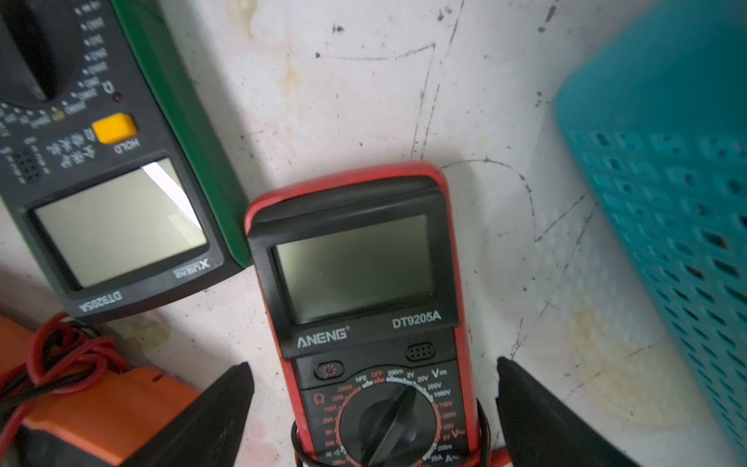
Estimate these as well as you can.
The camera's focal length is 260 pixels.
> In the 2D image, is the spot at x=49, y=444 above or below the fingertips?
Below.
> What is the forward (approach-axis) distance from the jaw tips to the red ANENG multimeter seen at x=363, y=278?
0.9 in.
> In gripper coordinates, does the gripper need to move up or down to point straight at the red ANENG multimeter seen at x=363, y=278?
Up.
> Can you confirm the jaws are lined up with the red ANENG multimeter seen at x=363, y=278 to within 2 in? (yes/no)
Yes.
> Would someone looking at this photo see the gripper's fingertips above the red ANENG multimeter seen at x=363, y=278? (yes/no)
No.
